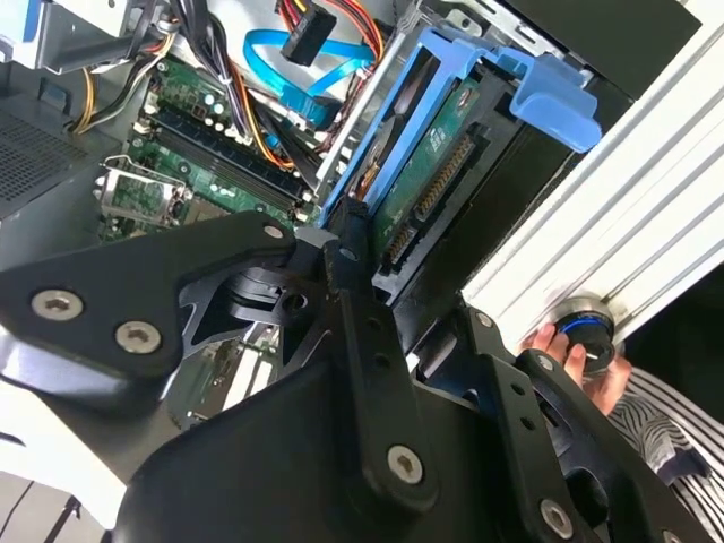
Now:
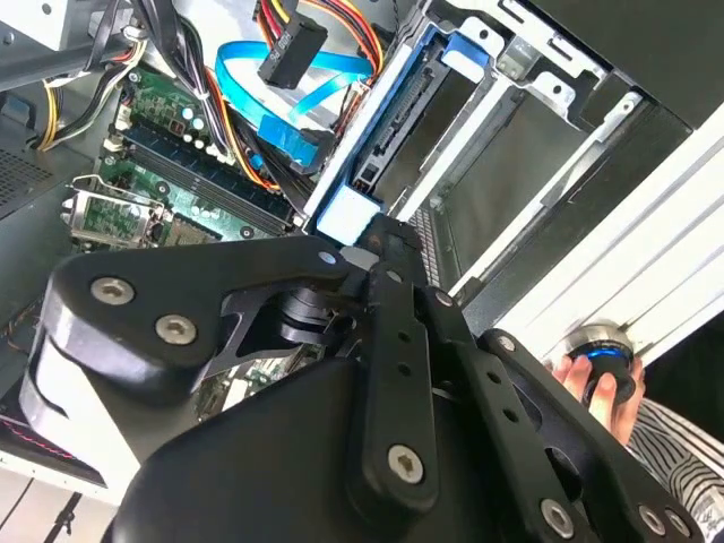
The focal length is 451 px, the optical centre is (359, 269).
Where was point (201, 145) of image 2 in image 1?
[221, 128]
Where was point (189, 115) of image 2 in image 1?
[210, 101]
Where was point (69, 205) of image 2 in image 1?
[101, 182]
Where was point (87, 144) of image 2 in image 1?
[117, 128]
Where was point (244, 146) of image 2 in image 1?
[261, 127]
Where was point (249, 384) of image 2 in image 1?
[259, 354]
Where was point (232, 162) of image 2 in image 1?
[249, 142]
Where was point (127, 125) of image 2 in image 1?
[155, 109]
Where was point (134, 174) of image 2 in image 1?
[158, 156]
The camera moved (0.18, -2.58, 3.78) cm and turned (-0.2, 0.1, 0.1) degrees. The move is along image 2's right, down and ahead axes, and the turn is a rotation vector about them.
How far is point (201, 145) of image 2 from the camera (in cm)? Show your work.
Match in image 1: (221, 128)
Lens distortion: small
With the camera's turn undone = (221, 128) rotated by (0.2, -0.1, -0.1) degrees = (220, 126)
Parallax in x = 220 - 201 = 19 px
Pixels from centre = 220 - 359 = -139 px
Depth = (focal length * move right - pixels from centre * move ahead) / parallax = (451 * 0.18 - (-139) * 3.78) / 19 = (81.18 - (-525.42)) / 19 = 606.6 / 19 = 31.9 cm
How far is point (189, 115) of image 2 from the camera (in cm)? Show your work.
Match in image 1: (210, 101)
Lens distortion: small
With the camera's turn undone = (210, 101) rotated by (0.2, -0.1, -0.1) degrees = (209, 99)
Parallax in x = 209 - 189 = 20 px
Pixels from centre = 209 - 359 = -150 px
Depth = (focal length * move right - pixels from centre * move ahead) / parallax = (451 * 0.18 - (-150) * 3.78) / 20 = (81.18 - (-567)) / 20 = 648.18 / 20 = 32.4 cm
